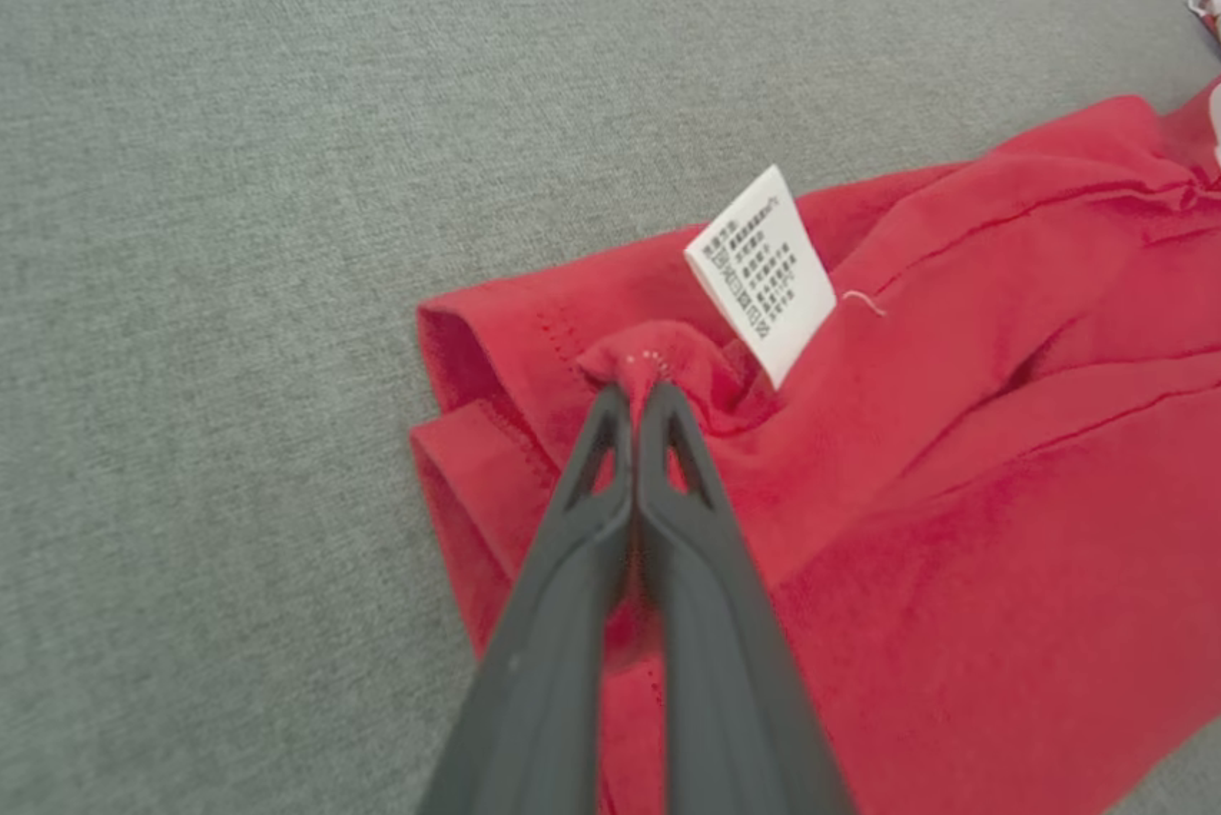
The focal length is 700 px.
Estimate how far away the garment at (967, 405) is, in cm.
15.9
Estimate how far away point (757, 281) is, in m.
0.125
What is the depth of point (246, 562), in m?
0.114
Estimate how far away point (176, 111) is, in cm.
14.7
